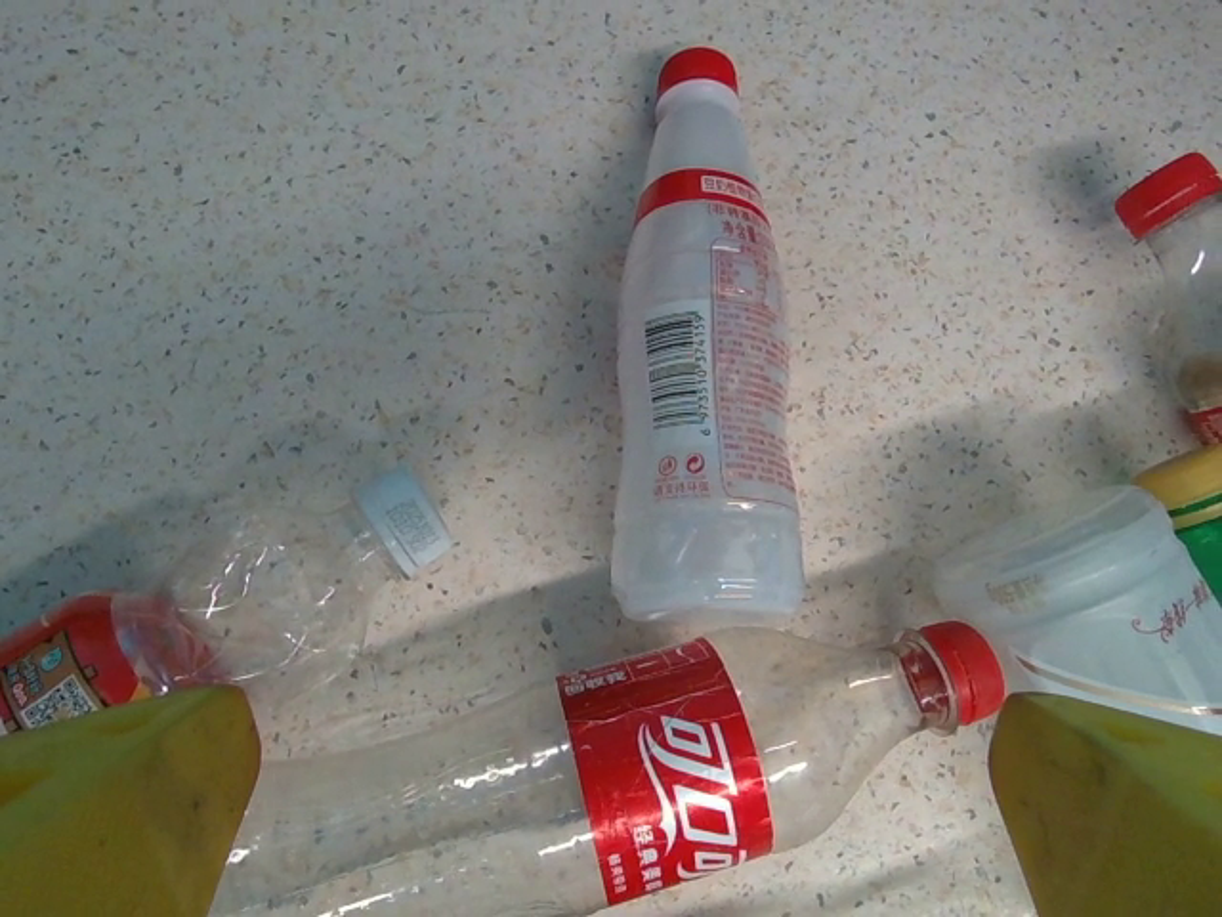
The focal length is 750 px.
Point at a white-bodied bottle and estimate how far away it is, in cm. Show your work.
Pixel: (703, 383)
Opposite edges: (621, 334), (785, 334)
Size in the image = 785 − 621 = 164 px
True size ≈ 5.0 cm
Depth = focal length × true size / size in the image = 750 × 5.0 / 164 = 22.9 cm
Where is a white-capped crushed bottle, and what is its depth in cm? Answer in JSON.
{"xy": [287, 583], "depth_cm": 24.0}
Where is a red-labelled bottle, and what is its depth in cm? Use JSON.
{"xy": [650, 774], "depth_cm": 18.3}
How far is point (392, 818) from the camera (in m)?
0.229
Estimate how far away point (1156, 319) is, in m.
0.293
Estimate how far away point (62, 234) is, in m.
0.264
